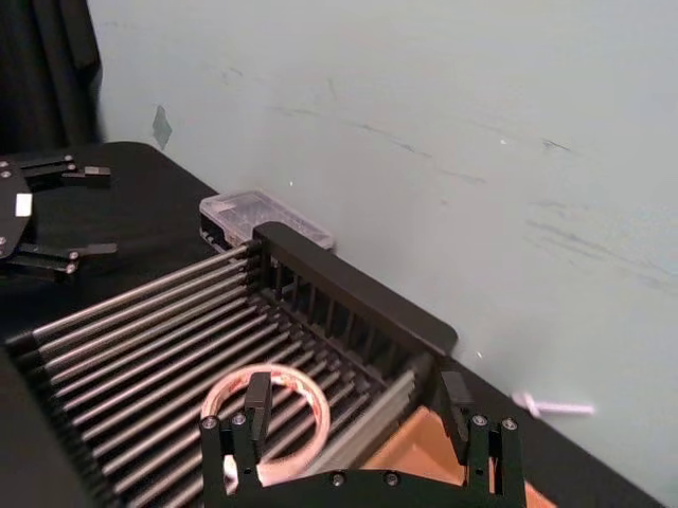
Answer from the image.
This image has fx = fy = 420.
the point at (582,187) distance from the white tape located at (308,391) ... 255 mm
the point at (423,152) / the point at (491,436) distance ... 276 mm
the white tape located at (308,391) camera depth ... 333 mm
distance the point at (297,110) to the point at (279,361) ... 278 mm
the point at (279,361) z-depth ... 371 mm
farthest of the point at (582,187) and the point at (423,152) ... the point at (423,152)
